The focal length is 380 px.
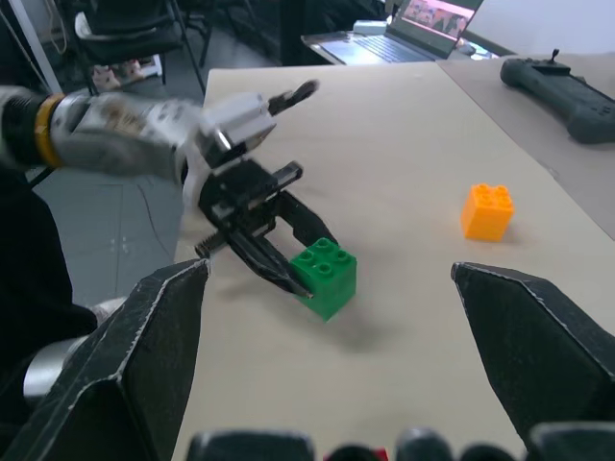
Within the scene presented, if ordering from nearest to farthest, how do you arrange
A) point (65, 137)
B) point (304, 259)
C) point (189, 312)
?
point (189, 312) → point (304, 259) → point (65, 137)

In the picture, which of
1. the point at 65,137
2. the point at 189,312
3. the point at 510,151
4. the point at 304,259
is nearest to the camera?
the point at 189,312

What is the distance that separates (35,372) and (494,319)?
42.8cm

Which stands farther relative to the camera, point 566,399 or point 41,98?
point 41,98

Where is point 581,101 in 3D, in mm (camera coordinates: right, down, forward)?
(350, -166, 479)

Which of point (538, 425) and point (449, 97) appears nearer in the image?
point (538, 425)

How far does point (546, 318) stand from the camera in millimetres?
69

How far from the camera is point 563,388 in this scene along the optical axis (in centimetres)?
6.5

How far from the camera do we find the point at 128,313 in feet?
0.226

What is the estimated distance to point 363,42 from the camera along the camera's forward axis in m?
1.152

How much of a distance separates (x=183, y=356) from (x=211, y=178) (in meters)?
0.208

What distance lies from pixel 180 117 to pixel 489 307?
0.288 m

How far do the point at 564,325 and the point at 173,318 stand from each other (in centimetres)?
7.2

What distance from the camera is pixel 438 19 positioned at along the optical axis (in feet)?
3.373

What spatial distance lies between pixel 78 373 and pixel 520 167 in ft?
1.551

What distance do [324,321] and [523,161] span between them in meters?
0.322

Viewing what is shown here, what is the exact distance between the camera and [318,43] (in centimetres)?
115.1

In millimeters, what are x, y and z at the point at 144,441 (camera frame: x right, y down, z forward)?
(-27, 35, 62)

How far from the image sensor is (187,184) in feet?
0.920

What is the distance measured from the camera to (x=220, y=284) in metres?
0.302

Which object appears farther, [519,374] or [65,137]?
[65,137]

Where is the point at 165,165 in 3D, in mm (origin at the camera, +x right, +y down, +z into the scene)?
(-115, -55, 312)

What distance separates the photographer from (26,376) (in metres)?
0.361
